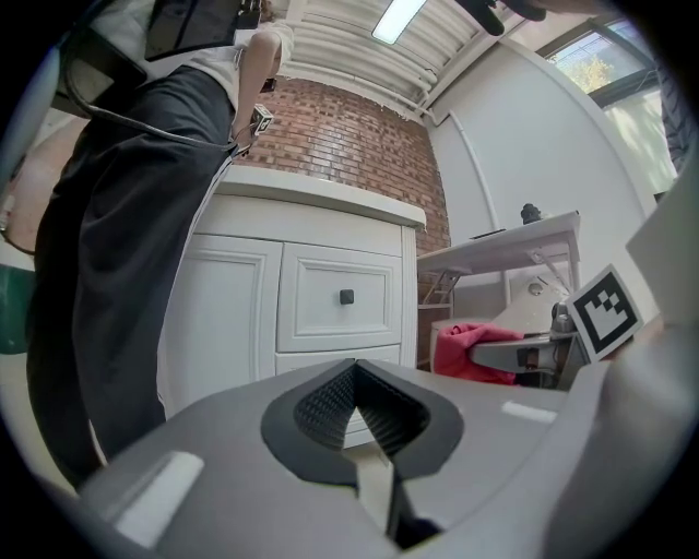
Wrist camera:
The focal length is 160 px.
Input: Give me the depth of pixel column 442, row 230. In inches, please. Leave out the unit.
Output: 46.9
Input: Is the distance from the camera to pixel column 304, row 156 smaller than the distance from the camera to pixel column 251, row 342? Write 1 for yes and 0 for no.
Output: 0
Input: Estimate the true distance between pixel column 493, row 311 and pixel column 291, row 373. In inches, please. Leave out the unit.
Output: 47.1
Input: Camera-to-pixel column 493, row 311 range? In inches, please. Leave out the unit.
Output: 32.7
Input: whats closer to the camera pixel column 286, row 237 or pixel column 291, row 373
Output: pixel column 291, row 373
Input: Pixel column 334, row 259 is how far from the camera? In inches, please. Leave out the unit.
Output: 14.3
